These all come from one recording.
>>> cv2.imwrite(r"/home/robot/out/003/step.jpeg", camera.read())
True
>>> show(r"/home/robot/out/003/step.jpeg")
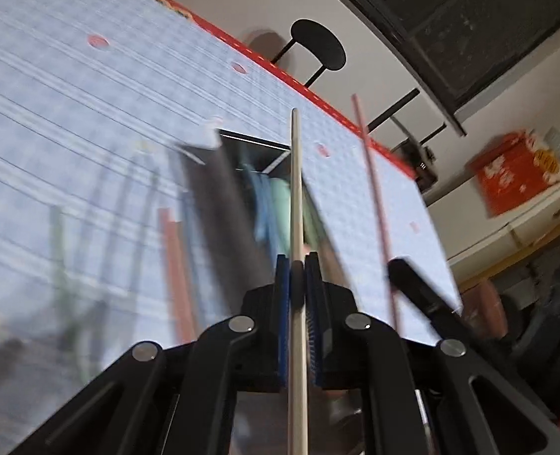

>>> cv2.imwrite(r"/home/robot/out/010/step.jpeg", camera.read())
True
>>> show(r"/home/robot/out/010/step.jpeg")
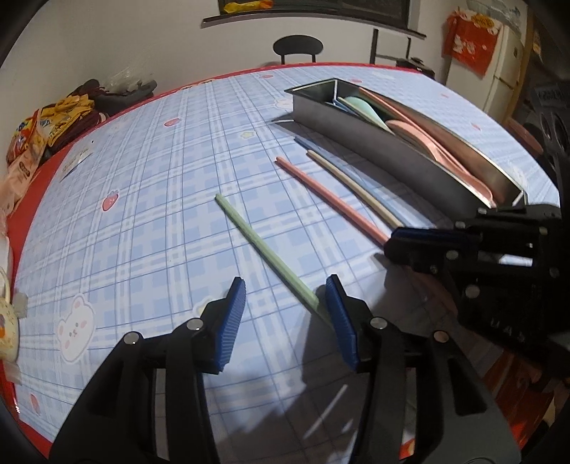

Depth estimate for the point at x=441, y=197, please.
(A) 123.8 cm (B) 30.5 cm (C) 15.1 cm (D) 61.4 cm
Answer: (C) 15.1 cm
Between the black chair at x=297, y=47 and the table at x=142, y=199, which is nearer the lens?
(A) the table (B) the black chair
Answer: (A) the table
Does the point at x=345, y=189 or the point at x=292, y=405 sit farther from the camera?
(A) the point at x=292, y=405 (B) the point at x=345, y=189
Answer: (B) the point at x=345, y=189
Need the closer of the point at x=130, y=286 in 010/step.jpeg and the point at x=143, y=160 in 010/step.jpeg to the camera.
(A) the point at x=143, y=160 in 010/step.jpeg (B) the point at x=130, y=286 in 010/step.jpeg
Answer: (B) the point at x=130, y=286 in 010/step.jpeg
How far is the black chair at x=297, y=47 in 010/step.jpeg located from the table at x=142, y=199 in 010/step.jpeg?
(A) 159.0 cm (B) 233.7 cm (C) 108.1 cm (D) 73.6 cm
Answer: (C) 108.1 cm
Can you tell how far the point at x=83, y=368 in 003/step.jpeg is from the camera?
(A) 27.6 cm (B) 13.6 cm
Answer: (B) 13.6 cm
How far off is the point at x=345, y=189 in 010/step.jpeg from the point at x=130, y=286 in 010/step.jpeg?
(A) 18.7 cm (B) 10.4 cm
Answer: (A) 18.7 cm
